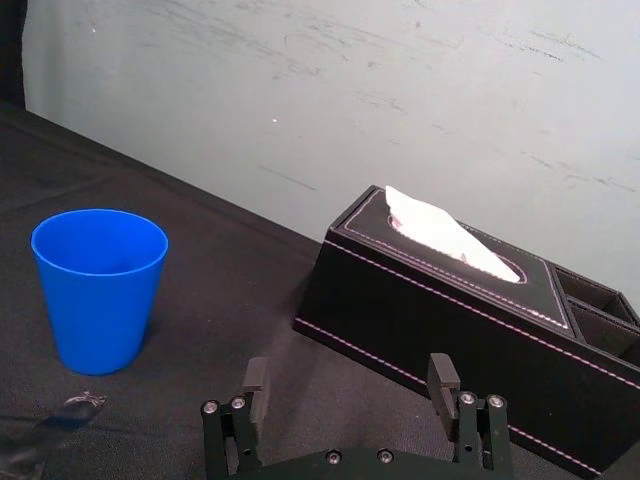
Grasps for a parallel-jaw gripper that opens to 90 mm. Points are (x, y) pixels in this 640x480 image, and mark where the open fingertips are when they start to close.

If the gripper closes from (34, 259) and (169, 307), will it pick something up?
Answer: Yes

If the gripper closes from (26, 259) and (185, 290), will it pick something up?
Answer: Yes

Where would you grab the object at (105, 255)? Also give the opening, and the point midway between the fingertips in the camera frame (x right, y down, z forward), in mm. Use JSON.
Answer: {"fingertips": [[9, 282], [181, 281]], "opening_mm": 84, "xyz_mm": [-124, 20, 221]}

